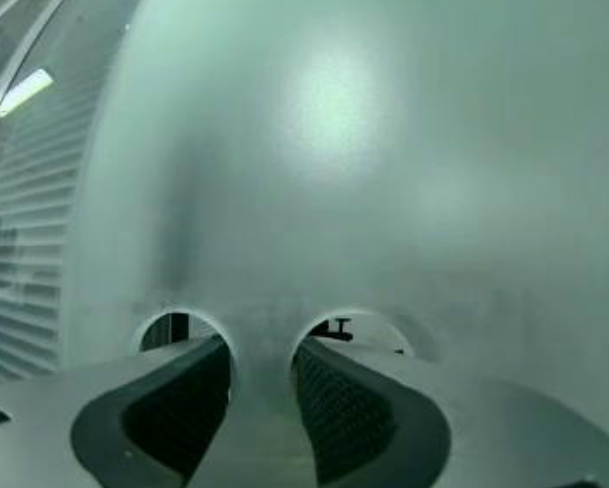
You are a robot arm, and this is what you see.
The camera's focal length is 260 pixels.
Is the spot at x=21, y=231 nearer the camera than the spot at x=35, y=362, or is it the reverse? -> spot at x=35, y=362
Between the spot at x=52, y=49 and the spot at x=298, y=255, what's the distance in centimeters? A rough figure will do. Just the number. -> 57
What is the distance between the camera and the spot at x=298, y=255 in centimeters? A rough figure will do. Just the number. -> 14
